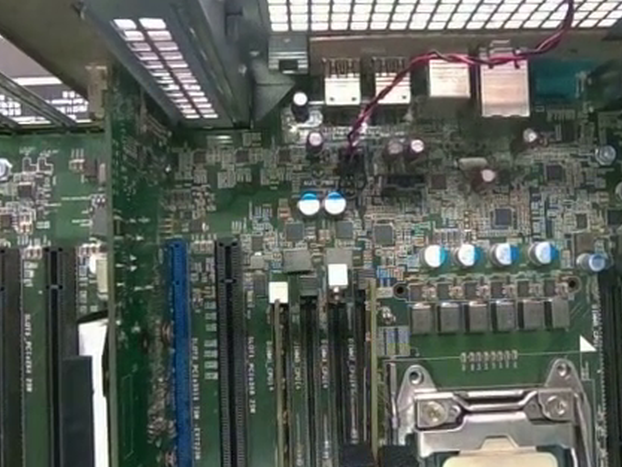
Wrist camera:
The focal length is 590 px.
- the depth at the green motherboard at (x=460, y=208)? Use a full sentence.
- From the lens, the green motherboard at (x=460, y=208) is about 223 millimetres away.
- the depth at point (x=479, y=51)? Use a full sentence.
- From the lens, point (x=479, y=51) is about 198 millimetres away.
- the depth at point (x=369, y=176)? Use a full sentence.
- From the lens, point (x=369, y=176) is about 223 millimetres away.
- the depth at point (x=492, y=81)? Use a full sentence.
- From the lens, point (x=492, y=81) is about 196 millimetres away.
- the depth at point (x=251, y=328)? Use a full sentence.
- From the lens, point (x=251, y=328) is about 219 millimetres away.
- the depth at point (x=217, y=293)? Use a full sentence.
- From the lens, point (x=217, y=293) is about 215 millimetres away.
